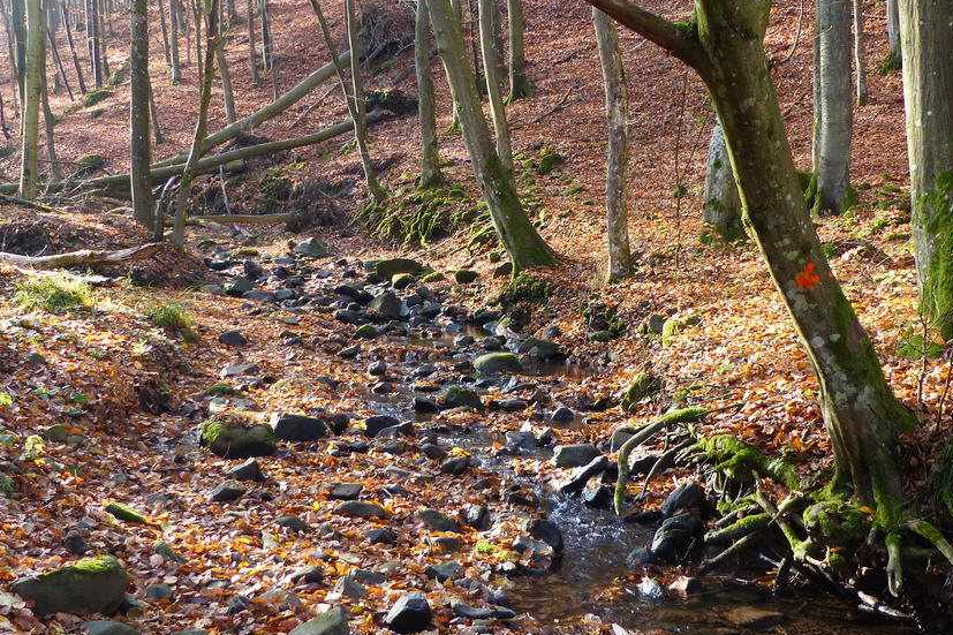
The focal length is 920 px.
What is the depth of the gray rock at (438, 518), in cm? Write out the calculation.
Opposite edges: (417, 510), (459, 531)
Physical size ≈ 37.6 cm
Apparent size = √((459 − 417)² + (531 − 510)²) = 47 px
Distance = focal length × physical size ÷ apparent size = 920 × 37.6 ÷ 47 = 736.0 cm
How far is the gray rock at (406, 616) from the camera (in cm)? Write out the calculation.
Opposite edges: (385, 616), (434, 616)
Physical size ≈ 30.6 cm
Apparent size = 434 − 385 = 49 px
Distance = focal length × physical size ÷ apparent size = 920 × 30.6 ÷ 49 = 574.5 cm
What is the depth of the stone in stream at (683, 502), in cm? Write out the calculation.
Opposite edges: (662, 506), (712, 506)
Physical size ≈ 40.4 cm
Apparent size = 712 − 662 = 50 px
Distance = focal length × physical size ÷ apparent size = 920 × 40.4 ÷ 50 = 743.4 cm
